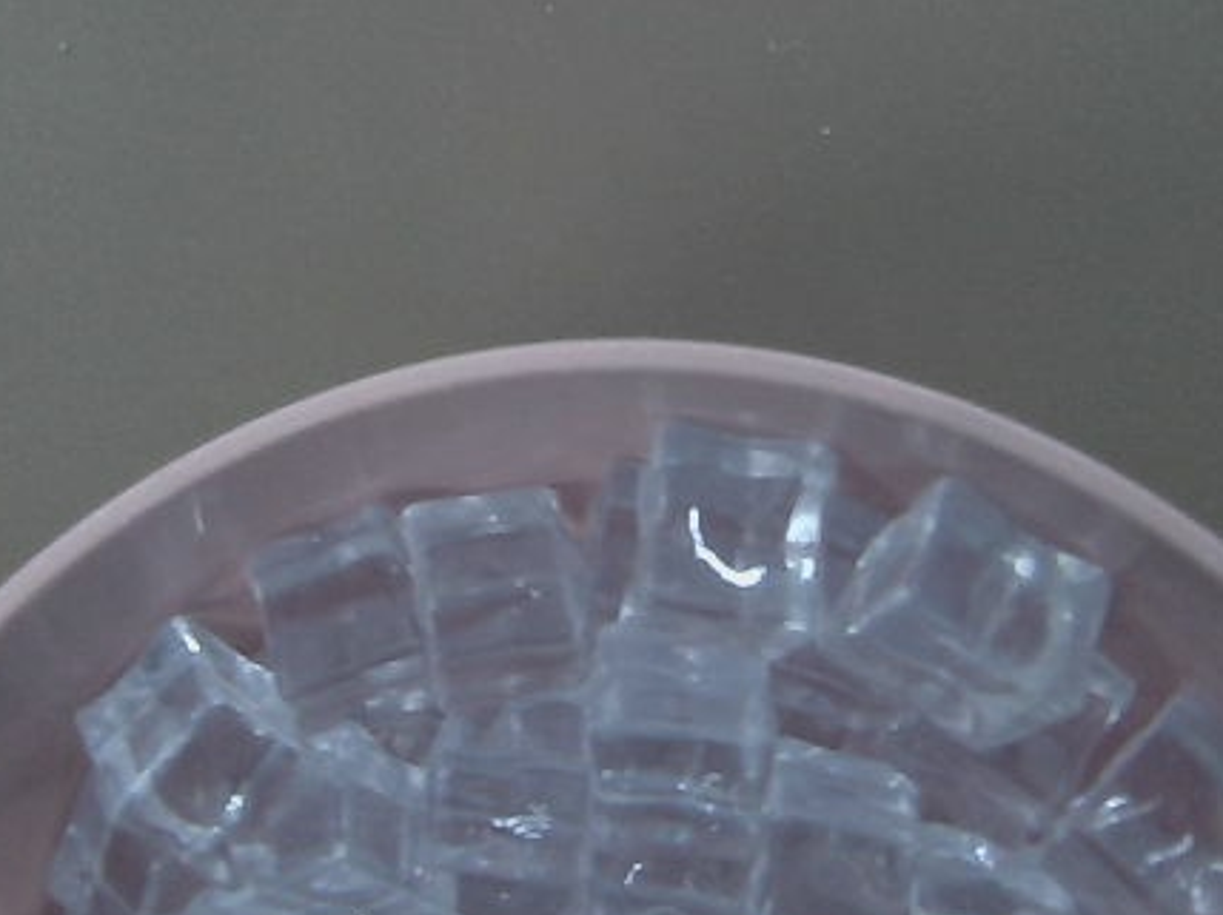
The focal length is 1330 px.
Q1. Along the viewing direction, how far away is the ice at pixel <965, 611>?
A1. I'd say 16.2 centimetres.

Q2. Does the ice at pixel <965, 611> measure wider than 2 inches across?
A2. nope

